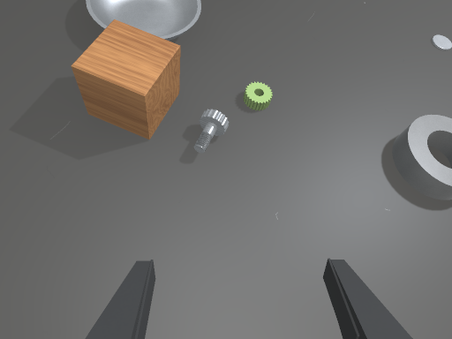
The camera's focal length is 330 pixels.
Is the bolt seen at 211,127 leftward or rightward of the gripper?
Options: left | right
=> left
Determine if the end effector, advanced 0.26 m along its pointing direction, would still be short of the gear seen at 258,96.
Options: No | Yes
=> No
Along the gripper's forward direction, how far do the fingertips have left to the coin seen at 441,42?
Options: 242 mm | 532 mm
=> 242 mm
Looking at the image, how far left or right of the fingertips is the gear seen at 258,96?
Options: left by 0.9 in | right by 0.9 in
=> right by 0.9 in
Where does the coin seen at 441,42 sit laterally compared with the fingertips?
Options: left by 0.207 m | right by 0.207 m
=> right by 0.207 m
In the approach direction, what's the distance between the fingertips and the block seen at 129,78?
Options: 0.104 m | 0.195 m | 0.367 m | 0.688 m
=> 0.104 m
